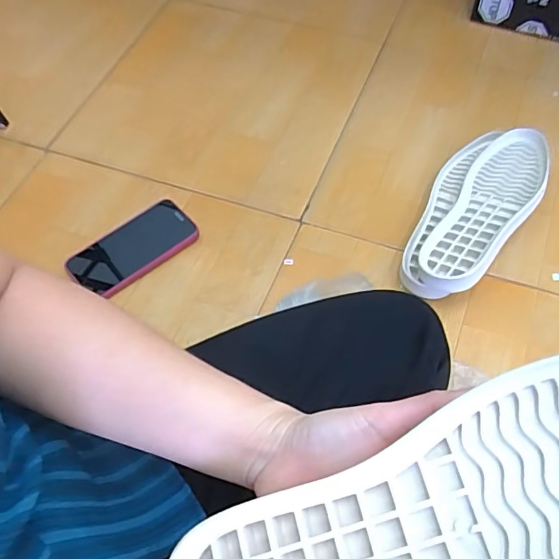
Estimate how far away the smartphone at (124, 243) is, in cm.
63.8
